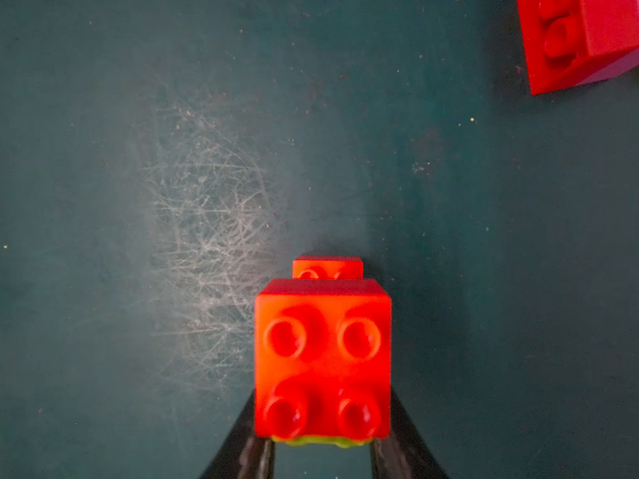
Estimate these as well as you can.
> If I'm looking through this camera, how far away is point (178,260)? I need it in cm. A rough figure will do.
Its depth is about 15 centimetres.
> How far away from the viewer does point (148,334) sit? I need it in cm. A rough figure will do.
About 15 centimetres from the camera.
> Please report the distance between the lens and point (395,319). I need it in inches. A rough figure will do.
I'd say 6 inches.
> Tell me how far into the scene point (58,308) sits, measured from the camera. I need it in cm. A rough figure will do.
Somewhere near 15 centimetres.
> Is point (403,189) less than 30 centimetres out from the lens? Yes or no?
yes
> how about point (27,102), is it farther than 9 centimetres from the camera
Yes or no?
yes
